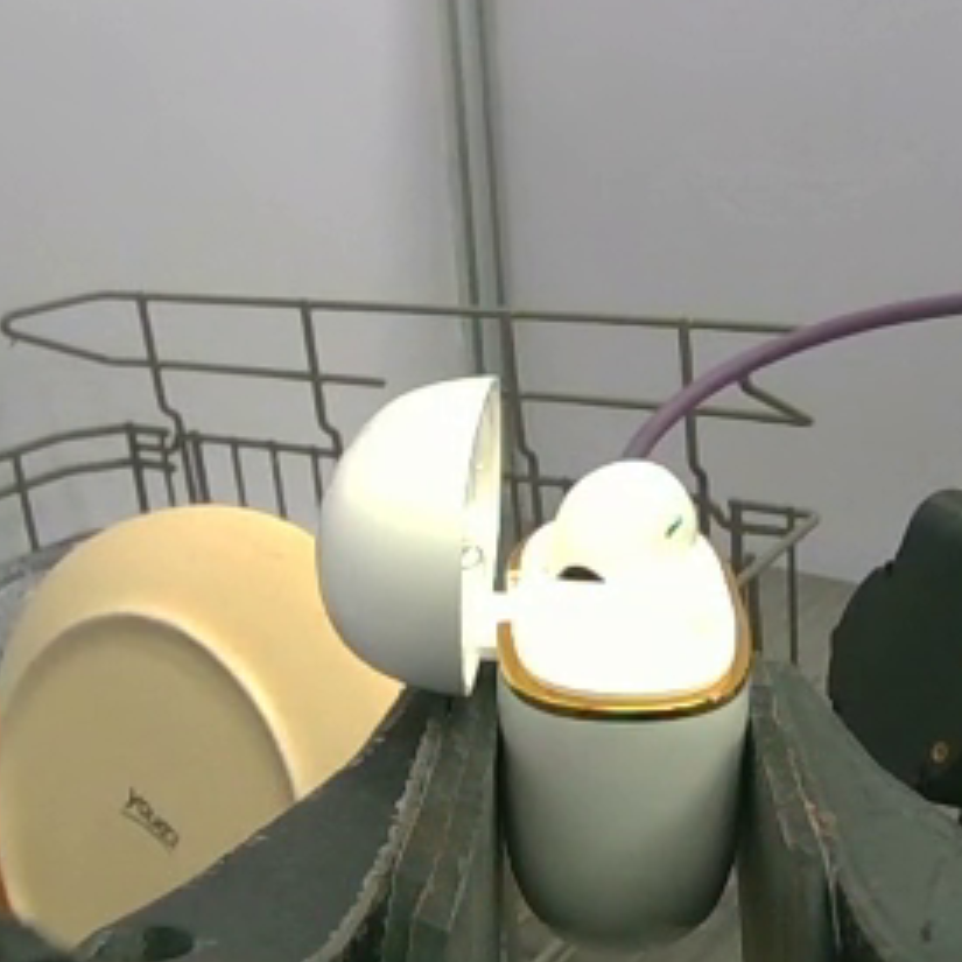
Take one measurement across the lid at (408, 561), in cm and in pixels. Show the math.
Physical span ≈ 2.6 cm
Edges: (404, 679), (414, 392)
Apparent span = sqrt((414 - 404)^2 + (679 - 392)^2) = 287 px
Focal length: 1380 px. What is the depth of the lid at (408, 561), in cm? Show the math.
Distance = focal length * physical span / apparent span = 1380 * 2.6 / 287 = 12.5 cm
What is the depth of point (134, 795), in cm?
41.0
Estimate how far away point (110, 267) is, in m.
0.793
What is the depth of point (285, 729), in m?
0.379
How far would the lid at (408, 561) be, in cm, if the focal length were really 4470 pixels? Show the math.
Distance = focal length * physical span / apparent span = 4470 * 2.6 / 287 = 40.5 cm
